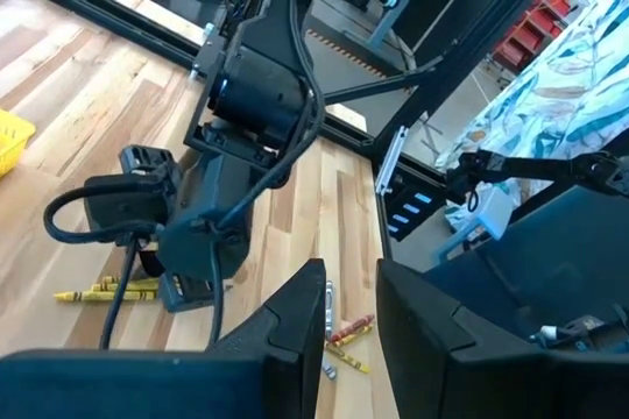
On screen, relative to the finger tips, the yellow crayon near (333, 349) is lower.
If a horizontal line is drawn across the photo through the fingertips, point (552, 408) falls below it.
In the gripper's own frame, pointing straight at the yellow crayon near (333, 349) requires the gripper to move down.
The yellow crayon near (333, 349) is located 42 centimeters from the end effector's fingertips.
